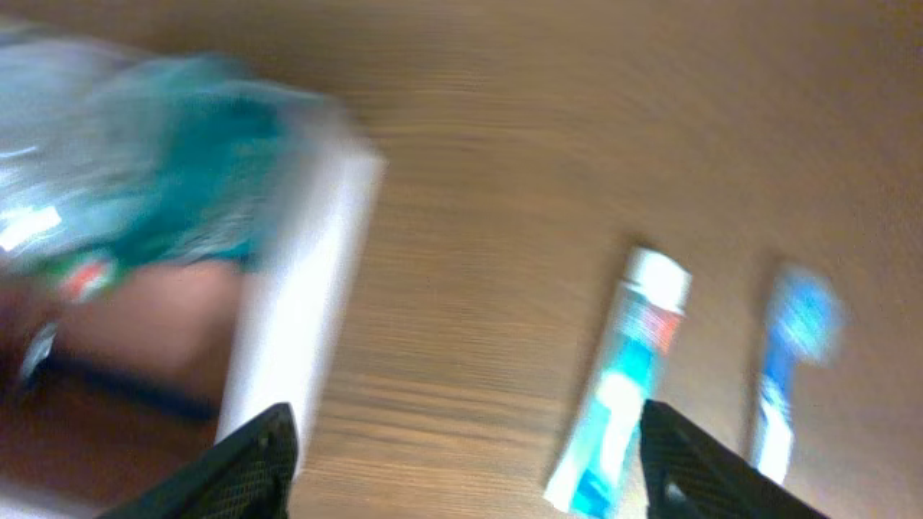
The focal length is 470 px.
In normalised coordinates running from -1 at the right edge to +1 at the left edge, is the toothbrush located at 805,312's horizontal coordinate negative or positive? negative
Suppose the robot picks up the toothbrush located at 805,312, then the toothpaste tube located at 584,483. Which way does its hand move between the picks, right or left? left
